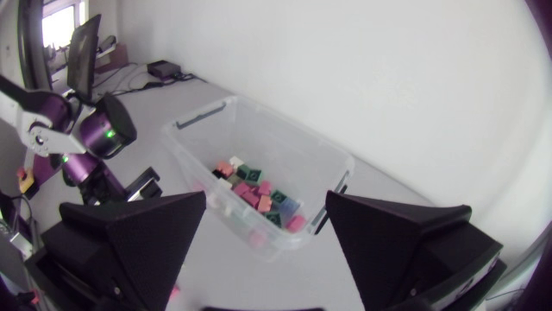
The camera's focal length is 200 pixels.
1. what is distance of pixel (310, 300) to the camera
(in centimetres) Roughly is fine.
Approximately 26 centimetres.
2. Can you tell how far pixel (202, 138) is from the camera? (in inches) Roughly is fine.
15 inches.
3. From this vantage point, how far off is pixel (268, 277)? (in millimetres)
That's 292 millimetres.
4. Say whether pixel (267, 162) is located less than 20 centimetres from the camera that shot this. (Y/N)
N.
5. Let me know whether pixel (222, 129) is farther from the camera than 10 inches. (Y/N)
Y.
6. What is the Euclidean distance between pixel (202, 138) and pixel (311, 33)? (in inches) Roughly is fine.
Around 17 inches.
